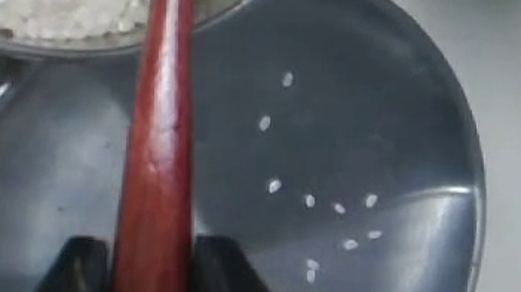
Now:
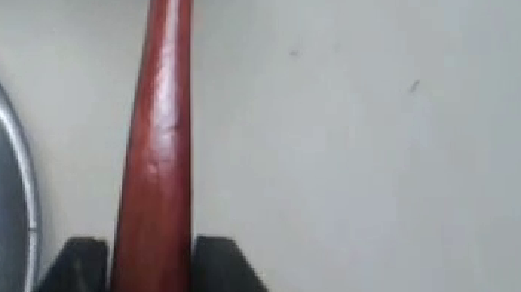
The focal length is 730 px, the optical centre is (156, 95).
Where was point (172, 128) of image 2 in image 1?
moved
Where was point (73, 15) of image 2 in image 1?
[514, 91]
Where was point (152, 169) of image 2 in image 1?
moved
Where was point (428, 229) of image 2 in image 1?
out of view
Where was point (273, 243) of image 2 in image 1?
out of view
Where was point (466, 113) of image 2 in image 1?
out of view
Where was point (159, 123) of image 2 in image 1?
moved
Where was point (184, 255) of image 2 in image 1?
on the gripper
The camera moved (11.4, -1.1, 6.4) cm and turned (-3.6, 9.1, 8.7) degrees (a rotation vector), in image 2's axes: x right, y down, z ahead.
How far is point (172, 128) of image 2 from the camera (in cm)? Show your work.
Match in image 1: it moved, so can't triangulate
Depth by eye ≈ 11.3 cm
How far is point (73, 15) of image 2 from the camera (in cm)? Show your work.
Match in image 1: (514, 91)
Lens distortion: small
Corrected for the turn = (514, 91) rotated by (3.6, -9.1, -8.7) degrees = (373, 4)
Shift in x = 373 - 73 = 300 px
Pixels from centre = 373 - 156 = 217 px
Depth = (focal length · move right - pixels from centre · move ahead) / shift = (730 · 11.4 - 217 · 6.4) / 300 = (8322 - 1388.8) / 300 = 6933.2 / 300 = 23.1 cm
